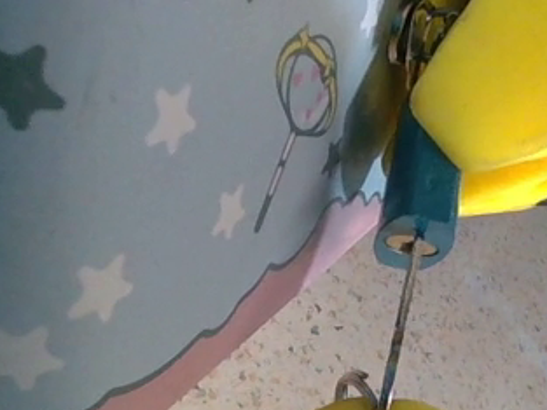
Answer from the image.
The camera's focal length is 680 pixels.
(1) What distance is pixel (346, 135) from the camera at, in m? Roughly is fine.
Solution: 0.10 m.
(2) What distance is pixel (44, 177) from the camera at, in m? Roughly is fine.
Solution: 0.06 m.
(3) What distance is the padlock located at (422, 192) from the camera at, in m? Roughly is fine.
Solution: 0.09 m.
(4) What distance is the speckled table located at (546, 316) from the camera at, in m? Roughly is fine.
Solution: 0.35 m.
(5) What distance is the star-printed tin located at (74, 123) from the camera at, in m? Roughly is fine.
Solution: 0.06 m.
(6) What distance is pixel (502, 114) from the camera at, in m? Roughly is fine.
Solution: 0.09 m.
